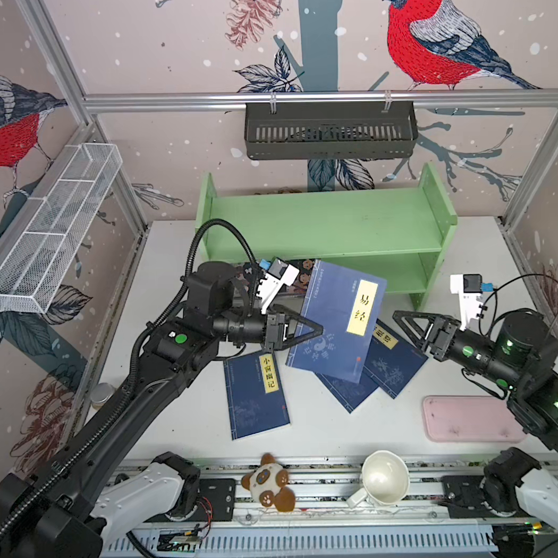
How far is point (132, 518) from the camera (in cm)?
53.0
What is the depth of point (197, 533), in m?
0.715
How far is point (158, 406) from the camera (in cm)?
48.7
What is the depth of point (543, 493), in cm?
60.2
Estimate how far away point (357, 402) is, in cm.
86.0
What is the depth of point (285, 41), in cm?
87.4
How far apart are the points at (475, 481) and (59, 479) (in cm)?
72.1
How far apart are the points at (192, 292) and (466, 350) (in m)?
0.419
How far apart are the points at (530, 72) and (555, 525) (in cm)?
91.3
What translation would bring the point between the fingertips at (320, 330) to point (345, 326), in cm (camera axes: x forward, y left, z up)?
-0.2, -4.1, 0.7
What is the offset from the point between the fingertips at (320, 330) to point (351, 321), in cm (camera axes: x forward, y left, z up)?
0.2, -5.1, 1.4
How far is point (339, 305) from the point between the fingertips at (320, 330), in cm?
5.5
